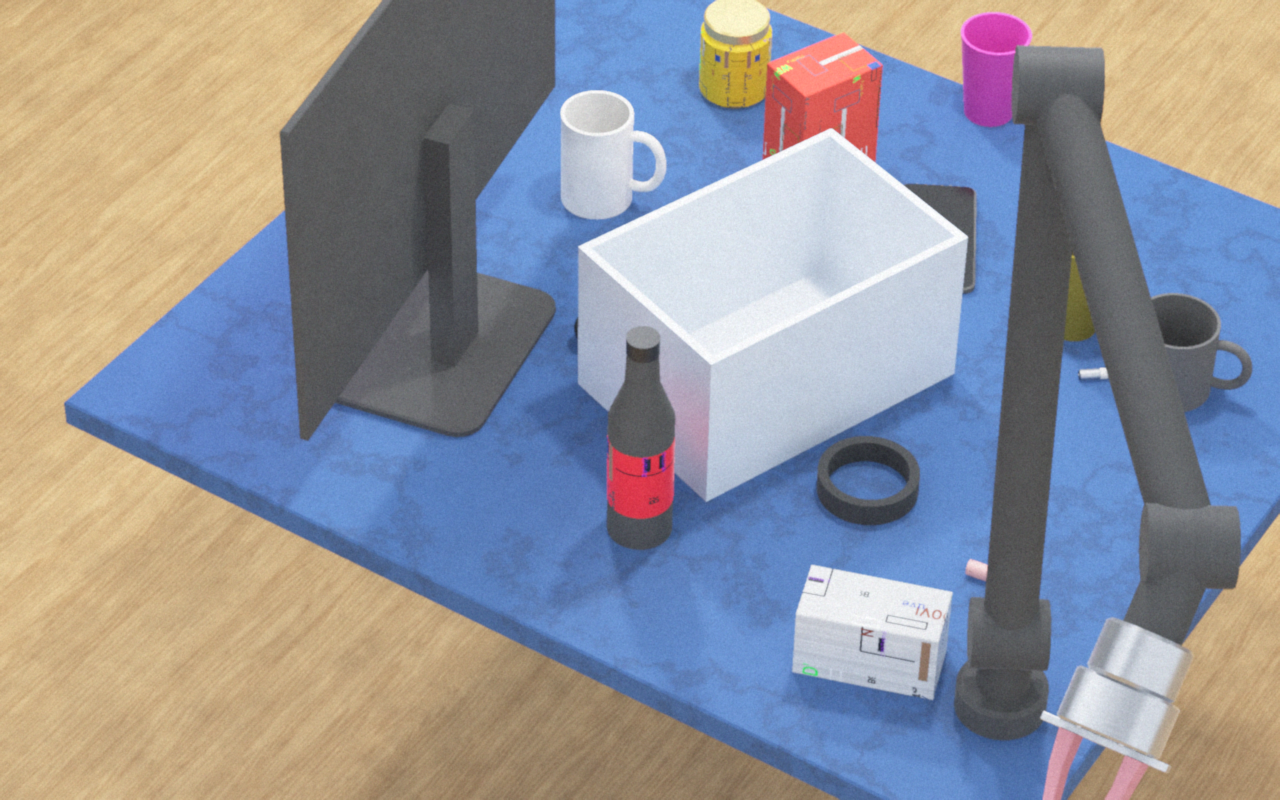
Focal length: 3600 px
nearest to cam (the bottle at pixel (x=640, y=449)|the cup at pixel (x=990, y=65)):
the bottle
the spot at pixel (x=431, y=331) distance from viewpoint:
3.41m
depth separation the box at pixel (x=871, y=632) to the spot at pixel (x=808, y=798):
0.77m
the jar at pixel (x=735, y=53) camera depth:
3.69m
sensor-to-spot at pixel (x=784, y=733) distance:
3.10m
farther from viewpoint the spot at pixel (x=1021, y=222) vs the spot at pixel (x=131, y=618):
the spot at pixel (x=131, y=618)
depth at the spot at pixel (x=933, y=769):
3.07m
